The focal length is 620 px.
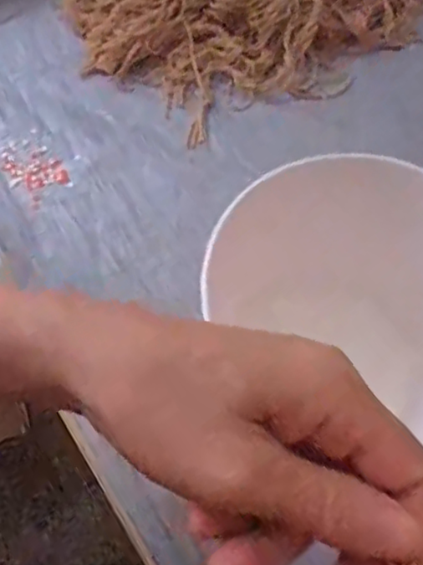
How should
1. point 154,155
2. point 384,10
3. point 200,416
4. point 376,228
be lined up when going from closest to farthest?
1. point 200,416
2. point 376,228
3. point 154,155
4. point 384,10

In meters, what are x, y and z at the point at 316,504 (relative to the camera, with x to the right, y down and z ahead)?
(0.033, 0.070, 0.203)

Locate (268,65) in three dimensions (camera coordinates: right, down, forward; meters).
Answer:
(0.051, -0.191, 0.539)

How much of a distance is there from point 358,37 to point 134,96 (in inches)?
8.17

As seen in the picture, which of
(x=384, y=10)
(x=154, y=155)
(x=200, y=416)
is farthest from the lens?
(x=384, y=10)

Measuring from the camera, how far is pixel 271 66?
53.8 centimetres

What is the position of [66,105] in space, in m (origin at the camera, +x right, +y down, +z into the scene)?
(-0.125, -0.153, 0.522)

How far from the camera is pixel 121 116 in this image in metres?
0.521

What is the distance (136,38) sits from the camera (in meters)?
0.535

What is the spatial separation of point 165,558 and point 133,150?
30.7 centimetres

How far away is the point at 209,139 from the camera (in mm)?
514

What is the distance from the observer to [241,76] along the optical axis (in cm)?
53.6

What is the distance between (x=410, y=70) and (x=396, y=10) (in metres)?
0.065

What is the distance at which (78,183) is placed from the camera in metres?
0.492

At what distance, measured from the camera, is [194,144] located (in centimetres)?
51.1

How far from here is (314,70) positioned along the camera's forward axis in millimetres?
537

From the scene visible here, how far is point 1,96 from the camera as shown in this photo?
1.714 feet

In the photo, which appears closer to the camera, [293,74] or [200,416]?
[200,416]

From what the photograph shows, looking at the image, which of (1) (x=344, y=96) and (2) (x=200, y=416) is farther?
(1) (x=344, y=96)

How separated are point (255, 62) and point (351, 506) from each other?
1.403 ft

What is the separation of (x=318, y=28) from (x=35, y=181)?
281 mm

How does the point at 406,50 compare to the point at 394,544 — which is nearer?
the point at 394,544

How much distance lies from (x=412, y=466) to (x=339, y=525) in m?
0.031
